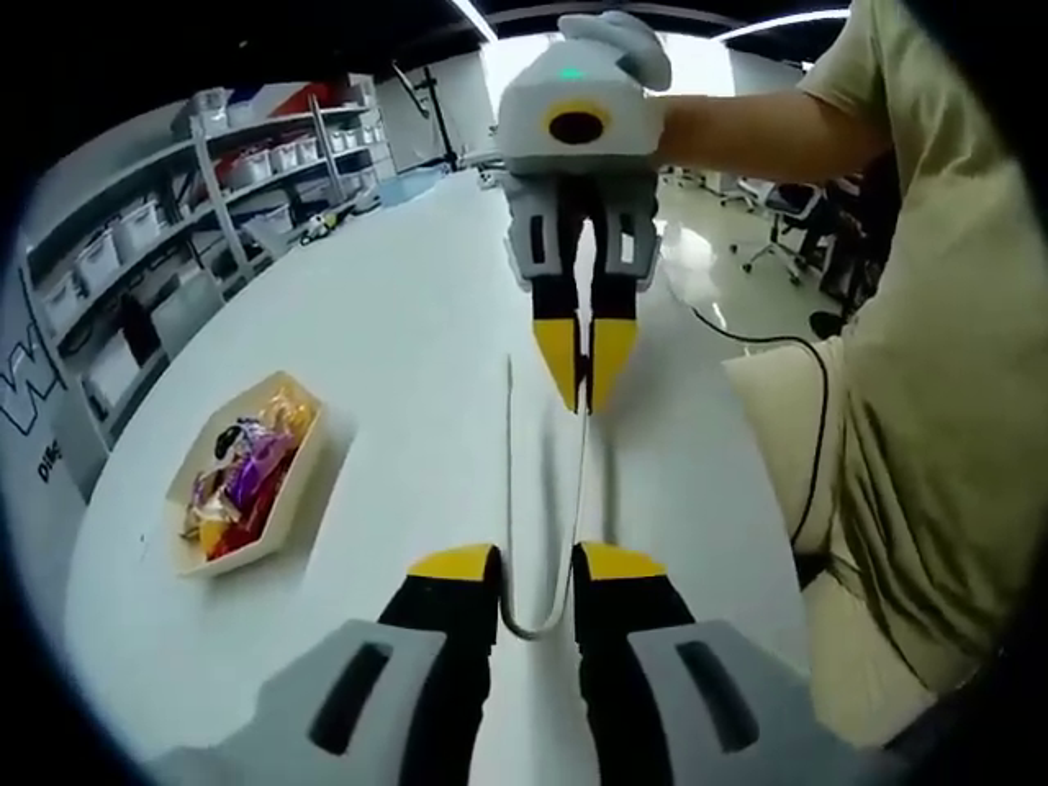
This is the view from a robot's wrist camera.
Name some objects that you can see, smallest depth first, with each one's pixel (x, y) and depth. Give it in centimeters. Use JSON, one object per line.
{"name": "office chair", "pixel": [790, 205], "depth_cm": 135.1}
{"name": "white plastic bin", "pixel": [284, 158], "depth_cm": 175.4}
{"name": "white plastic bin", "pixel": [277, 221], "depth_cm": 198.0}
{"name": "white plastic bin", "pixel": [308, 151], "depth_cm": 200.8}

